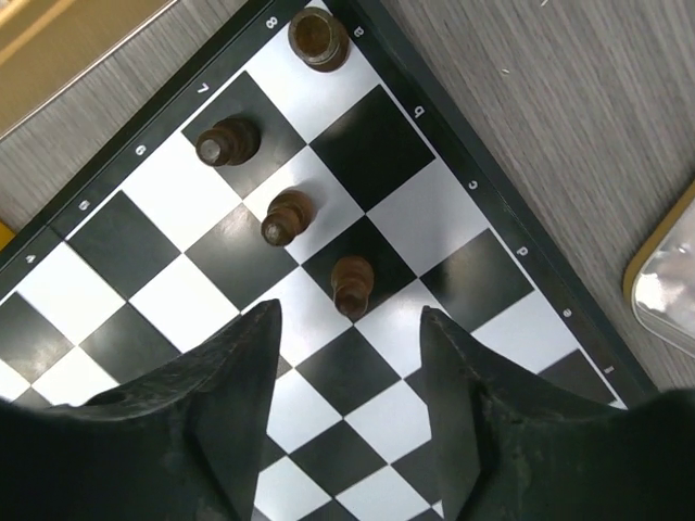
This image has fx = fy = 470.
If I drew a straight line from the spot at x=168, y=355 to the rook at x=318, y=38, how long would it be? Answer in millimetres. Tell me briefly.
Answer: Approximately 138 mm.
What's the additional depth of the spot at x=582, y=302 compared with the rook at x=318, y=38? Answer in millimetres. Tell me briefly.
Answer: Around 53 mm, I think.
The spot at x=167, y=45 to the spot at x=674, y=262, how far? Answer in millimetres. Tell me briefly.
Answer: Straight line: 212 mm.
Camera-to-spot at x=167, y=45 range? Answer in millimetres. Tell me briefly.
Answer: 170 mm.
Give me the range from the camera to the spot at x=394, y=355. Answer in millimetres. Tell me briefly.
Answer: Estimated at 189 mm.
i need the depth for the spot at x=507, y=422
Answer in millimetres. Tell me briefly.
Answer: Close to 61 mm.
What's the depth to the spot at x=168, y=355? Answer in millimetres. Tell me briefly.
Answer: 195 mm, roughly.
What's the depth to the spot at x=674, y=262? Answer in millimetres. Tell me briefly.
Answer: 185 mm.
